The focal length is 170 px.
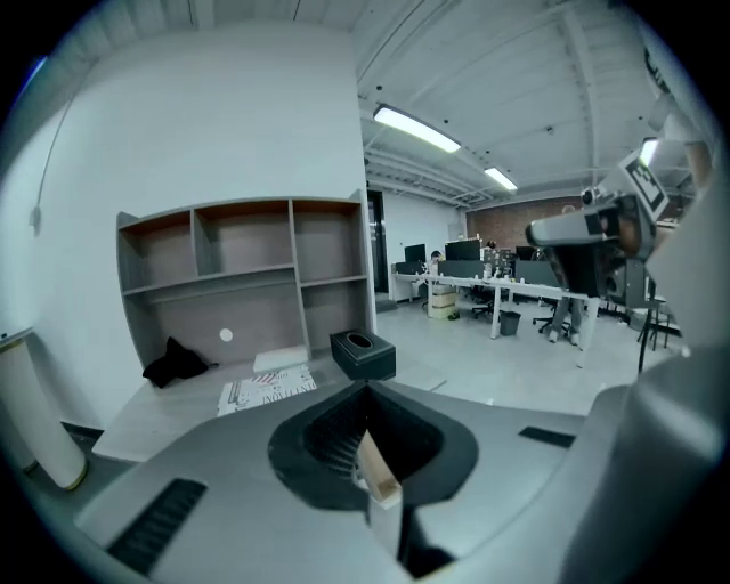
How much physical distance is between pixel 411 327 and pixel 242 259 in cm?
268.9

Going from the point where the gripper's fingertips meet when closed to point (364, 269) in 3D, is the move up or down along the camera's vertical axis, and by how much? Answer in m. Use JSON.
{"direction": "up", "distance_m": 0.144}

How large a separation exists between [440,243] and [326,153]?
4883 mm

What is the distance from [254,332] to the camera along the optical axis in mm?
609

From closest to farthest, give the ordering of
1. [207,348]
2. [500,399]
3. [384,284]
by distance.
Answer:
[207,348] < [500,399] < [384,284]

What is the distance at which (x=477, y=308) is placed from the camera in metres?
3.055

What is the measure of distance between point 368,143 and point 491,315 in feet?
11.842

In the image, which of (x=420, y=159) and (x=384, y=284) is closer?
(x=420, y=159)

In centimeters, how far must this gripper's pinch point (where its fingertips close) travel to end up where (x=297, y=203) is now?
60.6

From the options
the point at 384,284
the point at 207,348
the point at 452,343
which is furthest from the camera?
the point at 384,284

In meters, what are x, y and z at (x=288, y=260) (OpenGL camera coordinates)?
(-0.295, 0.127, -0.636)

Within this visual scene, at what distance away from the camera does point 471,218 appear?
4.870 m

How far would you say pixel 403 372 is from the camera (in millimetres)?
492

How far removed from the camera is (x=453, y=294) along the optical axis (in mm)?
3121

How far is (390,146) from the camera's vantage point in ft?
7.464

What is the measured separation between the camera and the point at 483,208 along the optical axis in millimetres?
4320

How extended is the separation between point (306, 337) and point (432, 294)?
9.711 ft

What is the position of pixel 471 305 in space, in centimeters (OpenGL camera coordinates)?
(259.9, -29.3, -371.9)

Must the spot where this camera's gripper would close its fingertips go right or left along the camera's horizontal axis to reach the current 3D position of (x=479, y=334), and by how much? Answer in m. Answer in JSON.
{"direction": "right", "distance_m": 1.692}

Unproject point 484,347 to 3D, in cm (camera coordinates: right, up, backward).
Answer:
(151.1, -68.2, -183.7)

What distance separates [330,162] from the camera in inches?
25.47

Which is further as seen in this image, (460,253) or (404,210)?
(404,210)

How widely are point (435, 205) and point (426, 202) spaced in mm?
369

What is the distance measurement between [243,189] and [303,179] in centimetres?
24.4

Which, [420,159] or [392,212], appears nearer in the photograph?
[420,159]

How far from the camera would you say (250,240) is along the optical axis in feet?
1.844

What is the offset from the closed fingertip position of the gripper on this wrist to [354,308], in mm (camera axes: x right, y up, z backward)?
(-50, -18, -668)
